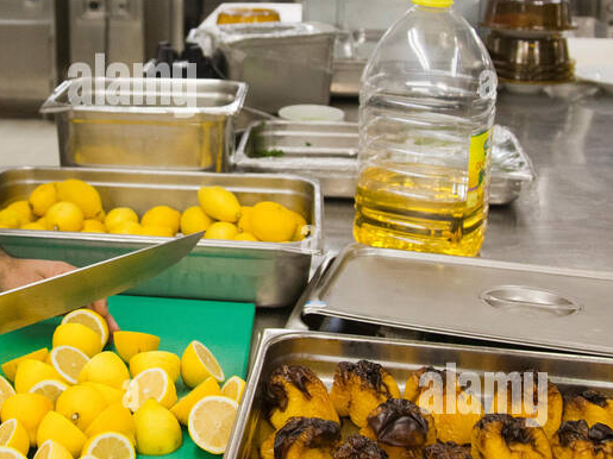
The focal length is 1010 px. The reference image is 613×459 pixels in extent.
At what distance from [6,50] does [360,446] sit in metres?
6.39

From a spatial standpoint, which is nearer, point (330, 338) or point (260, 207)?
point (330, 338)

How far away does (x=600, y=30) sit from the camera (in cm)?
510

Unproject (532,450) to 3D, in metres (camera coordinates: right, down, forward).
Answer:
(0.24, 0.24, 1.20)

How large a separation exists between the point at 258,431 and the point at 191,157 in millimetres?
1059

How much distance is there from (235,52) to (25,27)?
4573 mm

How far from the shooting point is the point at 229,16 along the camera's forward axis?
4.57 metres

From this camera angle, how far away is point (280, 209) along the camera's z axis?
73.4 inches

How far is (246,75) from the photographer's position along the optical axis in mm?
2838

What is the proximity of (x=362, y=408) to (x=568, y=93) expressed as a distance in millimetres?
2469

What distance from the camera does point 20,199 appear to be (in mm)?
2012

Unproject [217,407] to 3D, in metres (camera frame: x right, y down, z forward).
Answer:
(-0.12, 0.23, 1.31)

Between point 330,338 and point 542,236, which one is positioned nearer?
point 330,338

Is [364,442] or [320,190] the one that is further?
[320,190]

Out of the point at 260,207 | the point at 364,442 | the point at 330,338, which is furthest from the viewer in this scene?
the point at 260,207

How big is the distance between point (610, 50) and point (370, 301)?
2872mm

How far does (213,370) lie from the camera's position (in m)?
1.46

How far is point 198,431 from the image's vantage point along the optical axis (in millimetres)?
1299

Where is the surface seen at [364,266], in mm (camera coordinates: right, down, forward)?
(87, 57, 1641)

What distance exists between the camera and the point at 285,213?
1.86 m

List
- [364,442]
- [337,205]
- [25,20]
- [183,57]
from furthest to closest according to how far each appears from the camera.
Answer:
[25,20]
[183,57]
[337,205]
[364,442]

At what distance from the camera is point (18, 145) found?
629 centimetres

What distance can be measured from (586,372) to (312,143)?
121 cm
